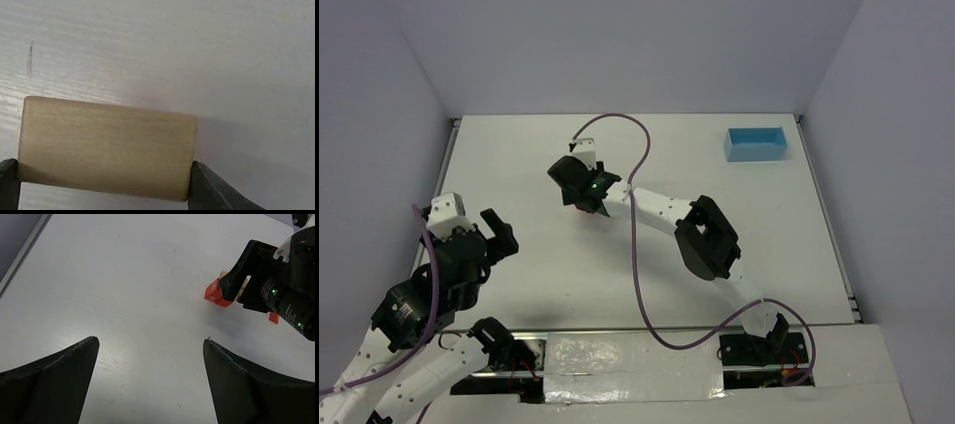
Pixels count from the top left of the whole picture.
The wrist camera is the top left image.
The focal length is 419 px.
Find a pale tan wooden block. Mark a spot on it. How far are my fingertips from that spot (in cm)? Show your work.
Where the fingertips would meet: at (102, 172), depth ≈ 14.9 cm
Pale tan wooden block: at (108, 148), depth ≈ 13.9 cm
Forward = object depth - fingertip depth = 13.9 - 14.9 = -1.0 cm
Right of the fingertips ≈ 0.2 cm
Down from the fingertips ≈ -0.9 cm
Straight-line distance = √(forward² + right² + down²) = √((-1.0)² + 0.2² + (-0.9)²) = 1.4 cm
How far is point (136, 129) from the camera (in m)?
0.139
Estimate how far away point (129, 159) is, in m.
0.139
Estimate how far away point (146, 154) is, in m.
0.139
